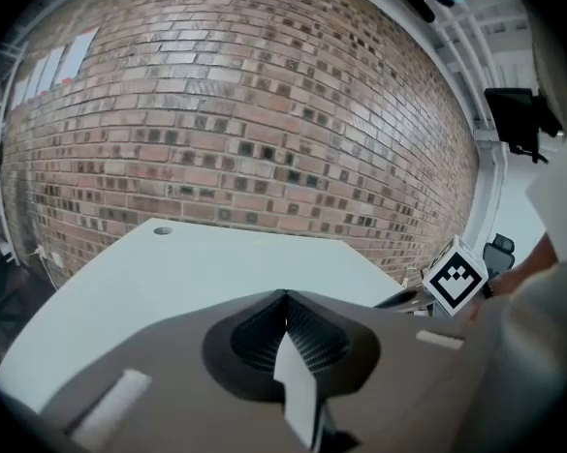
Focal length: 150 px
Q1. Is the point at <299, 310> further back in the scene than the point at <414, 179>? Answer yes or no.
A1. no

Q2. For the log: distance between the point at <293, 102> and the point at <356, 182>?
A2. 422 millimetres

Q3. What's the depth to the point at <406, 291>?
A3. 217 millimetres

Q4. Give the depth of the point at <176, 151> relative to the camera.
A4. 382 millimetres

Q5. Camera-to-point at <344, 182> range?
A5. 583 millimetres

